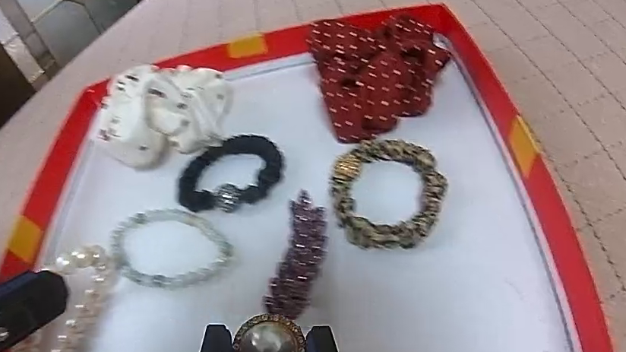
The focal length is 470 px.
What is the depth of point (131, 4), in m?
0.862
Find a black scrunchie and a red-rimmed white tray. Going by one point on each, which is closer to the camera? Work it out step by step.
Black scrunchie: pixel (226, 196), depth ~ 22.4 cm
Red-rimmed white tray: pixel (480, 330), depth ~ 15.9 cm
Comparison: 15.9 < 22.4
Closer to the camera: red-rimmed white tray
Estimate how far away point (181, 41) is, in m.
0.395
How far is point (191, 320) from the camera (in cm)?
19.8
